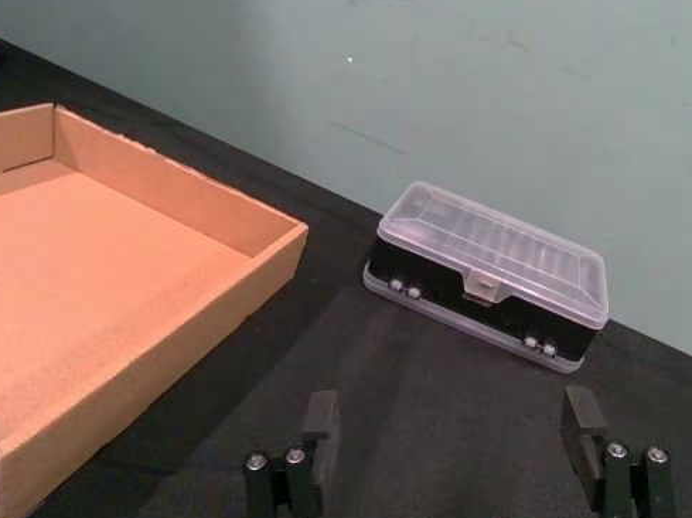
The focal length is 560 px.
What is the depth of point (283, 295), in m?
0.338
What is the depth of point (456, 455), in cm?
27.6
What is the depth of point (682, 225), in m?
0.639
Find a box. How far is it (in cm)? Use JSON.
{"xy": [481, 271], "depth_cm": 34.8}
